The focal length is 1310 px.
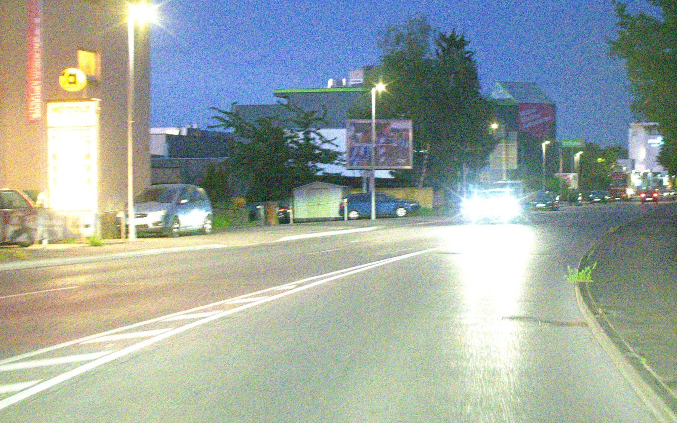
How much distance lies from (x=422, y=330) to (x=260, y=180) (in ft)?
210

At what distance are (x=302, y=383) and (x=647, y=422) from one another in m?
2.69

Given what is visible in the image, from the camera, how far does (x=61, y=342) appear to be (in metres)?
12.1

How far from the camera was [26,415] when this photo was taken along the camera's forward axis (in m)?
8.26

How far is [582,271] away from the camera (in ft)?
72.9

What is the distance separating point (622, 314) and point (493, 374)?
4086 mm

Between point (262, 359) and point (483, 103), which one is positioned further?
point (483, 103)

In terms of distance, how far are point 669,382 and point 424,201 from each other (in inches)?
2439

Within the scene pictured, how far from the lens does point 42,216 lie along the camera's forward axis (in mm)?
29788

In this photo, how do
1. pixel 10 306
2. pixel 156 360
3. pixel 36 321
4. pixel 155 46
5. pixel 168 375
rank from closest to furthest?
pixel 168 375
pixel 156 360
pixel 36 321
pixel 10 306
pixel 155 46

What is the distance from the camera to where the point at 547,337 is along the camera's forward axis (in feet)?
42.7

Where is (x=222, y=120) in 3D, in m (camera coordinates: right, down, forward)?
(-6.75, -5.28, 75.94)

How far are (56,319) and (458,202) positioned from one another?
6239cm

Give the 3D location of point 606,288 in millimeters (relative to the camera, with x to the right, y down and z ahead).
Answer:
(3504, 1004, 17110)

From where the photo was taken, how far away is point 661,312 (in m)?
14.1

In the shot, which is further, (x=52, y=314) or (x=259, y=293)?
(x=259, y=293)

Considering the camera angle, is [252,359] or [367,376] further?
[252,359]

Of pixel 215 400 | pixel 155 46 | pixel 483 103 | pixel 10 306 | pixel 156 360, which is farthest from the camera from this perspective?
pixel 483 103

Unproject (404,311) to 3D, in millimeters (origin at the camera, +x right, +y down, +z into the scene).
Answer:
(770, 1160, 15193)

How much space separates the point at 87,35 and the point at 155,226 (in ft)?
32.9

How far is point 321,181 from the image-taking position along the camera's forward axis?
74076 millimetres

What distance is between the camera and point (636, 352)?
1088cm

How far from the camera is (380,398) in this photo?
9154 millimetres
